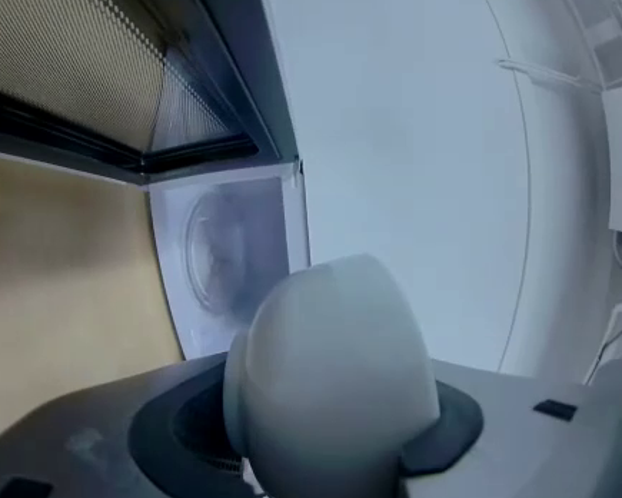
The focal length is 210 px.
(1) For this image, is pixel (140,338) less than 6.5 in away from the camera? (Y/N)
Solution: N
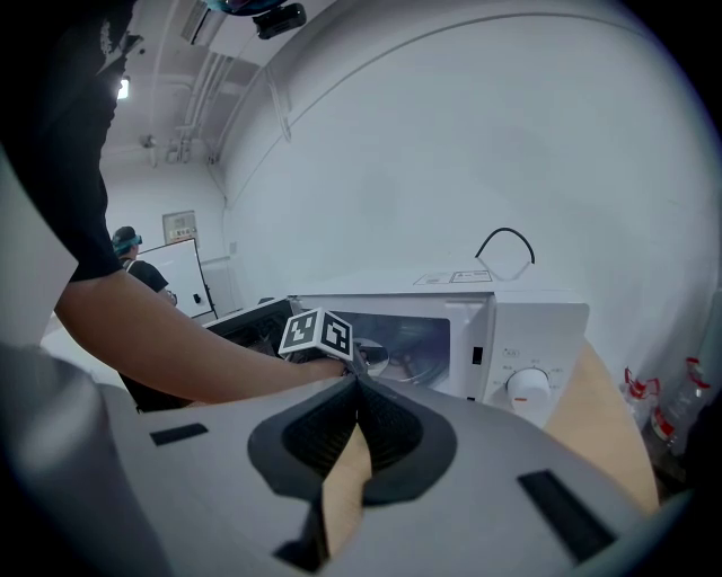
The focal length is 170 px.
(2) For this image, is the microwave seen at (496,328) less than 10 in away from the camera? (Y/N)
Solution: Y
